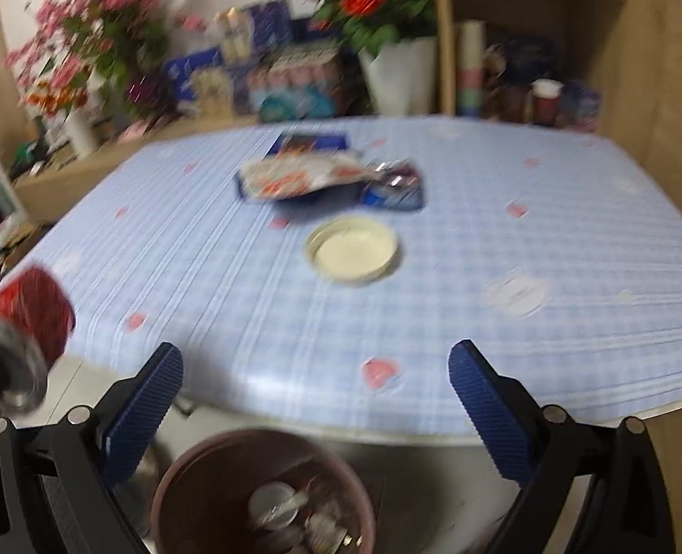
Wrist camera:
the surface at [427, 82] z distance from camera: 0.599 meters
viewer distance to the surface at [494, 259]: 0.314 meters
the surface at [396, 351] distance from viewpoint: 0.257 meters
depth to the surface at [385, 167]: 0.428 meters
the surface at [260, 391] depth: 0.249 meters
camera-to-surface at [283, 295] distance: 0.311 meters
